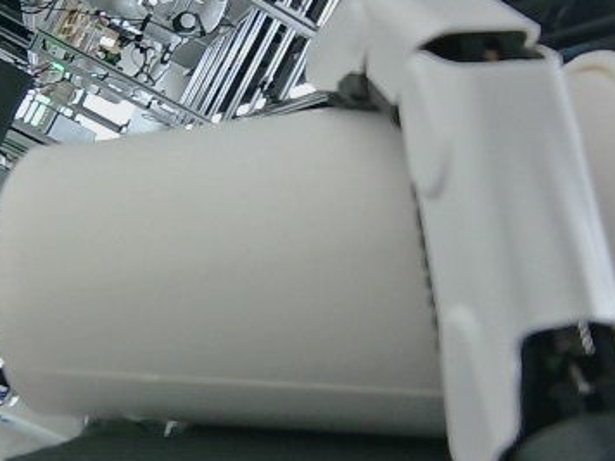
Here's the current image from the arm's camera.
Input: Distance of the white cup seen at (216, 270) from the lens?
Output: approx. 10.7 cm
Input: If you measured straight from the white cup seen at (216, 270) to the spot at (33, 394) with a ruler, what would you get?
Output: approx. 3.7 cm
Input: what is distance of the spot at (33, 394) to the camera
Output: approx. 12.0 cm
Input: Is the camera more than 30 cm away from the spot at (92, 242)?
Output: nope
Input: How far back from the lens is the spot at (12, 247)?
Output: approx. 11.5 cm
